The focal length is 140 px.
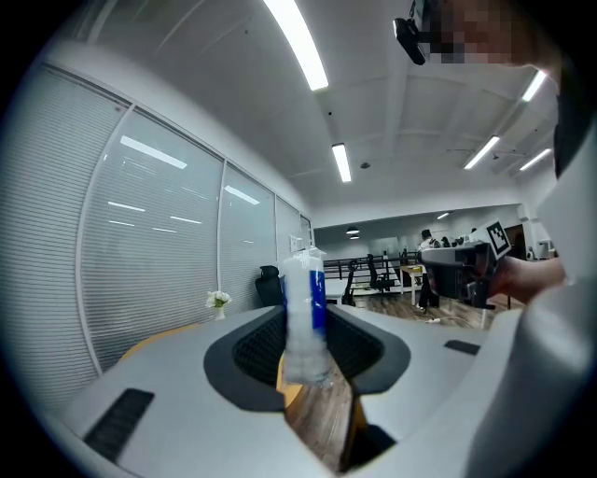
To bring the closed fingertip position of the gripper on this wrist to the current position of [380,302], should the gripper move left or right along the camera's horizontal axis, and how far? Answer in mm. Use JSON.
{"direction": "right", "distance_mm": 1869}

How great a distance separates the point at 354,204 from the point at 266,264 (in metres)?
3.160

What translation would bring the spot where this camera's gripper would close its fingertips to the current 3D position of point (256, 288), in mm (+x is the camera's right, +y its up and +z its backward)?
(-562, -570, -1569)

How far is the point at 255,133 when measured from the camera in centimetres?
192.3

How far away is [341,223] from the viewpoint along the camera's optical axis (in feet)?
13.204

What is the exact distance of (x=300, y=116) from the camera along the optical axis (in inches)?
77.13

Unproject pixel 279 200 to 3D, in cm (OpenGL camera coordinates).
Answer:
(-38.0, 71.1, -253.0)

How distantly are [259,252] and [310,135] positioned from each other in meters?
2.416

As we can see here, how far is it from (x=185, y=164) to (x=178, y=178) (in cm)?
15.9

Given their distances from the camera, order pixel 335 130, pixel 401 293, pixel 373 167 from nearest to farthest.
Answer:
pixel 335 130 → pixel 401 293 → pixel 373 167

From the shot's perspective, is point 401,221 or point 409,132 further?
point 401,221

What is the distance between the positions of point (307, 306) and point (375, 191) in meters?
4.451

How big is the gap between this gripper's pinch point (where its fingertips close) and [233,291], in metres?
1.509

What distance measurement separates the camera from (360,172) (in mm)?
3727

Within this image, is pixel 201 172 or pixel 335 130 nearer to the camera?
pixel 201 172

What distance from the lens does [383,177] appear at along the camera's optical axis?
11.820 feet

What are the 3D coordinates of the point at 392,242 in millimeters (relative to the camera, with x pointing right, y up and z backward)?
(3532, -137, -4833)

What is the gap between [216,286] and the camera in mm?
1181

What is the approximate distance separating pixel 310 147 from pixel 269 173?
123.4 centimetres

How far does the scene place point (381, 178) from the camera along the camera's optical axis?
3.632m

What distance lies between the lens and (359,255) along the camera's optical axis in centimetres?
524.5

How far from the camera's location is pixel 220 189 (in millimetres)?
1327

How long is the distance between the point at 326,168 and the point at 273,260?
2703mm

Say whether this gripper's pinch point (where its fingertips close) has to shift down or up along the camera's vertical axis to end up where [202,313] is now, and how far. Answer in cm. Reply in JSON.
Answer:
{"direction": "down", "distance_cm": 59.0}

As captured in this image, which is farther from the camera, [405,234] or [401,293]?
[405,234]

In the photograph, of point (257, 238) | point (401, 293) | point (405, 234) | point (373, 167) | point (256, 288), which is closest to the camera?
point (256, 288)

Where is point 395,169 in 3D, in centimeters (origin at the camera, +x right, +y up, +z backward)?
(281.1, 205.3, -345.8)
